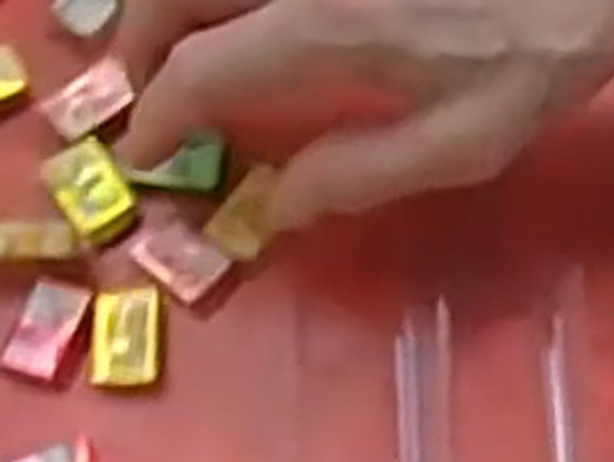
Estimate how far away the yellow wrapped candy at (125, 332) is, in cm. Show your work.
Edges: (125, 287), (125, 393)
True span ~ 2.8 cm
Span in the image = 393 - 287 = 106 px
Focal length ~ 1430 px
Depth = focal length * true span / span in the image = 1430 * 2.8 / 106 = 37.8 cm
